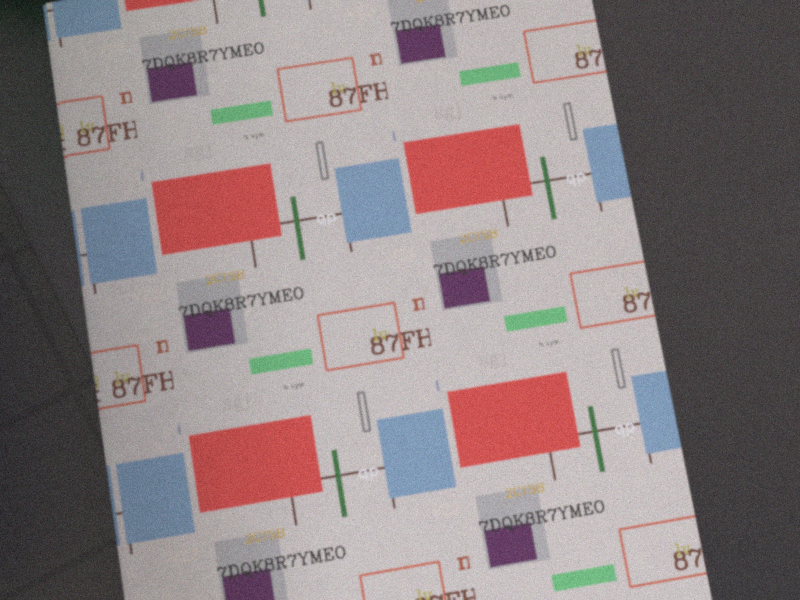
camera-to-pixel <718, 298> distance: 33 cm
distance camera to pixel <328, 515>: 31 cm
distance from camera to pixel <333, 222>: 32 cm
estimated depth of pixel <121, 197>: 32 cm
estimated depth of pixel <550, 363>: 31 cm
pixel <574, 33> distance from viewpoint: 33 cm
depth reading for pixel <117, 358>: 31 cm
